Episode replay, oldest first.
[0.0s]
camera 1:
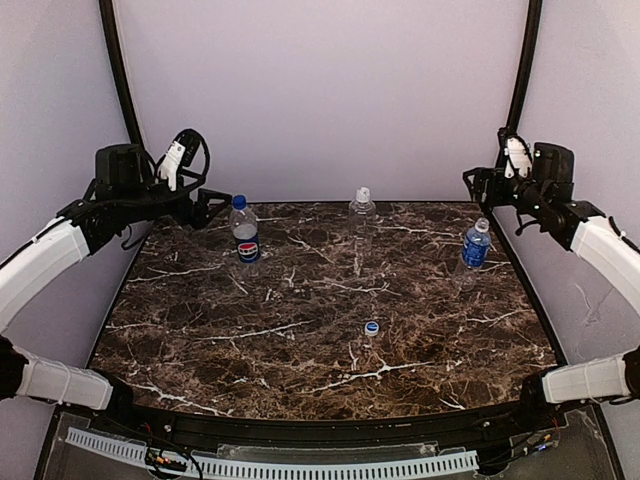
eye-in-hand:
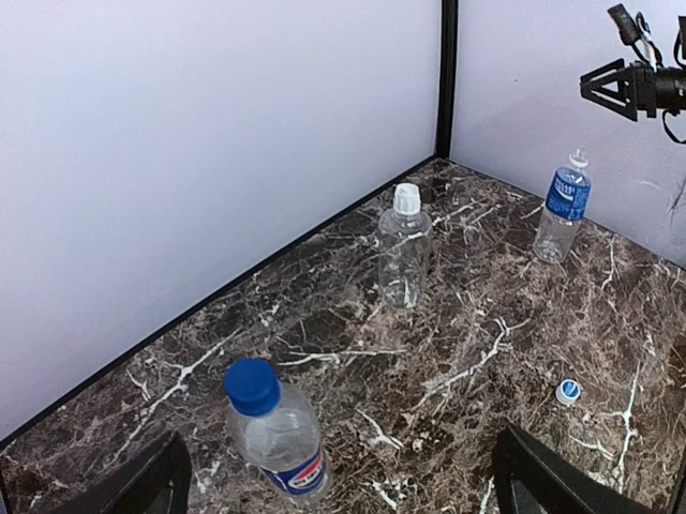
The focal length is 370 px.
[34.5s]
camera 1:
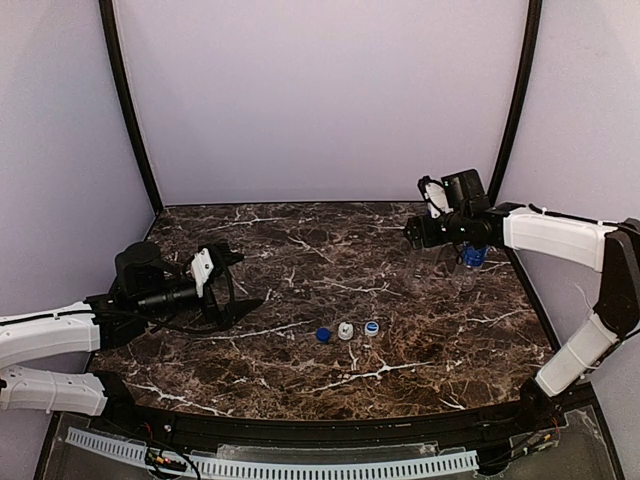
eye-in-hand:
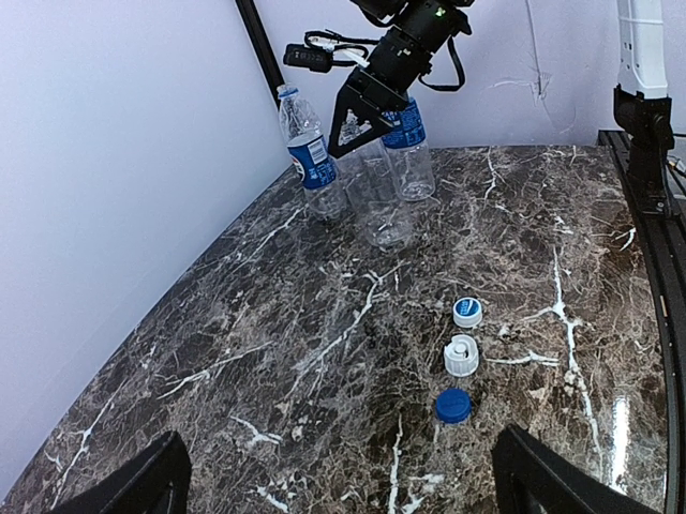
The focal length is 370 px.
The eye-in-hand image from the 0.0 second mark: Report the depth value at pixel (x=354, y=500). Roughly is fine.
Approx. 13 inches
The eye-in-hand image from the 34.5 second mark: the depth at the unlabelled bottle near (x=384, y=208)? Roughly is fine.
Approx. 23 inches
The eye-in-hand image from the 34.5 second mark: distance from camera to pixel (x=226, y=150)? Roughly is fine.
Approx. 29 inches
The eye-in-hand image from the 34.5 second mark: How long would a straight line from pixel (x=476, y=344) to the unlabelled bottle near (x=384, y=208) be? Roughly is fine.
Approx. 12 inches
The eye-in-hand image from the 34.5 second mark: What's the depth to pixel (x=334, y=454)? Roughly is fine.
Approx. 11 inches
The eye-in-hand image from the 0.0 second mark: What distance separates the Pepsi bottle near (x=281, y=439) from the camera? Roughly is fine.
Approx. 9 inches
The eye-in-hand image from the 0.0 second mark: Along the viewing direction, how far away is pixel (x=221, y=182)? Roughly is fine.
Approx. 21 inches
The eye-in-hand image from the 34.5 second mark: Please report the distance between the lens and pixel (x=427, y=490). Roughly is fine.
Approx. 10 inches
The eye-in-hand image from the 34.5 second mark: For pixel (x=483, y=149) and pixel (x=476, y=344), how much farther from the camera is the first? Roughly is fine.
Approx. 13 inches
